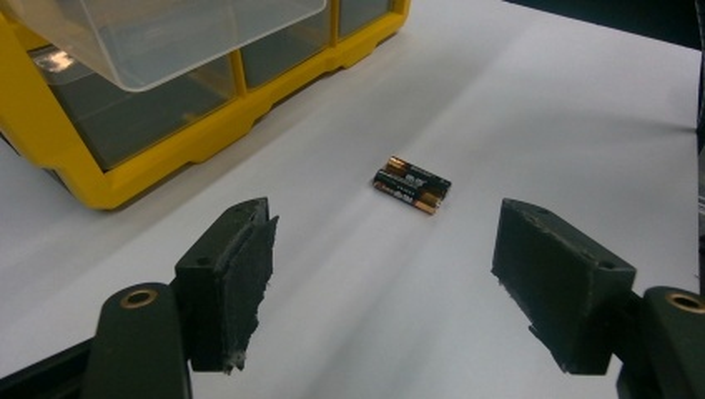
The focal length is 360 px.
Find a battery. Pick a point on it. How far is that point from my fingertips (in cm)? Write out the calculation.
Where the fingertips would meet: at (385, 220), depth ~ 11.2 cm
Battery: at (388, 182), depth ~ 26.3 cm
Forward = object depth - fingertip depth = 26.3 - 11.2 = 15.1 cm
Right of the fingertips ~ 1.7 cm
Down from the fingertips ~ -1.9 cm
Straight-line distance = sqrt(forward**2 + right**2 + down**2) = sqrt(15.1**2 + 1.7**2 + (-1.9)**2) = 15.3 cm
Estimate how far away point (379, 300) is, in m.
0.213
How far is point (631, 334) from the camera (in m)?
0.067
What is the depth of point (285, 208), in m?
0.255
